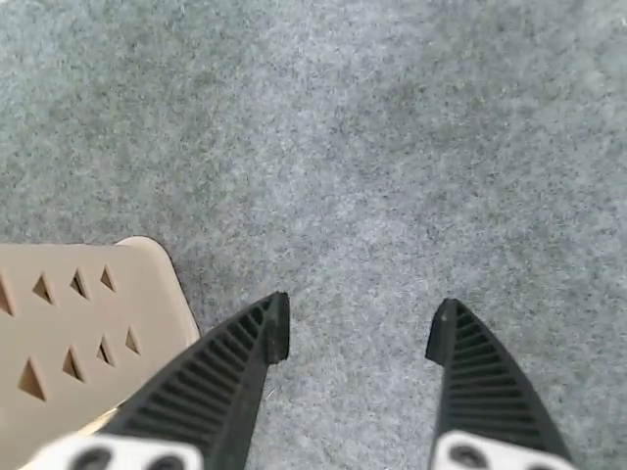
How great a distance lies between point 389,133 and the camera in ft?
0.657

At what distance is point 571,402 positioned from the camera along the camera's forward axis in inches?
7.31

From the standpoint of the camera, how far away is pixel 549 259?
18.8cm

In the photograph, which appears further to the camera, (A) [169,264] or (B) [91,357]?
(A) [169,264]

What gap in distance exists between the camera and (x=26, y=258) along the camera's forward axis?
0.475 ft

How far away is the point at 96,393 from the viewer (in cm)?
14.7

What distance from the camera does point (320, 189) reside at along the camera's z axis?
207mm

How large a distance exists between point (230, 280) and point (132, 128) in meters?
0.093

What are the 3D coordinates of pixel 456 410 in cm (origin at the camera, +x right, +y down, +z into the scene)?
(2.6, 3.4, 8.6)

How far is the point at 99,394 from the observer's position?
14.8 cm

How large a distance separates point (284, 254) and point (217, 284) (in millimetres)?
38

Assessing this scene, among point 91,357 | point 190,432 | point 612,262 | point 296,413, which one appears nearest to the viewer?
point 190,432

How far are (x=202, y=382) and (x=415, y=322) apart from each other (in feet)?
0.414

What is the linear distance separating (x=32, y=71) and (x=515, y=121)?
24.7cm

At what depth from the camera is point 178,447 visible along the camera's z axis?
0.245ft

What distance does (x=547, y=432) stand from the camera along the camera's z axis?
3.16 inches

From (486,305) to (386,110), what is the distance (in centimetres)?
9.7

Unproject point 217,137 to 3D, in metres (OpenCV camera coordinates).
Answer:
(-0.052, -0.048, 0.217)

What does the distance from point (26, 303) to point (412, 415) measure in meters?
0.157

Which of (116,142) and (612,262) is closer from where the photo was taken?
(612,262)

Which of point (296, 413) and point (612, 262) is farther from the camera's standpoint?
point (296, 413)

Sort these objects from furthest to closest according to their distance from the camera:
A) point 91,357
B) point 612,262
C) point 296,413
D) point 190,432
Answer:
point 296,413 → point 612,262 → point 91,357 → point 190,432

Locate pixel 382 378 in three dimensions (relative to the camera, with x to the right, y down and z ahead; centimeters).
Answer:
(2.7, 6.5, 20.1)
